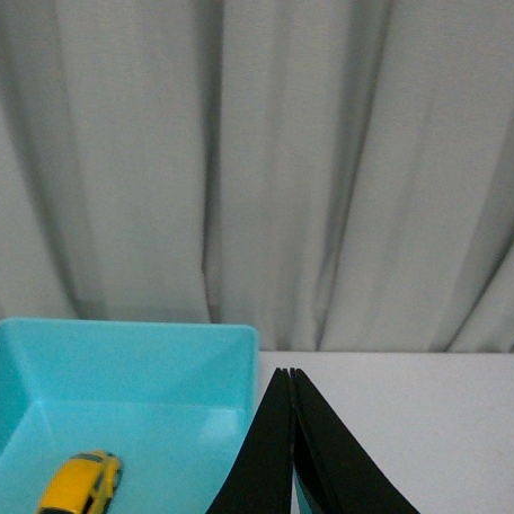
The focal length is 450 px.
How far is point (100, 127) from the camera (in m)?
0.36
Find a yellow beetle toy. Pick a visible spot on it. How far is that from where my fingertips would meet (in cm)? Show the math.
Where the fingertips would meet: pixel (279, 371), depth: about 10.2 cm
Yellow beetle toy: pixel (79, 497), depth: about 33.5 cm
Ahead = object depth - fingertip depth = 33.5 - 10.2 = 23.3 cm
Right of the fingertips: about -12.9 cm
Down from the fingertips: about 14.4 cm
Distance = sqrt(ahead^2 + right^2 + down^2) = sqrt(23.3^2 + (-12.9)^2 + 14.4^2) = 30.3 cm
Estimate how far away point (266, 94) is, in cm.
34.0
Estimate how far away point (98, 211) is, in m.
0.41
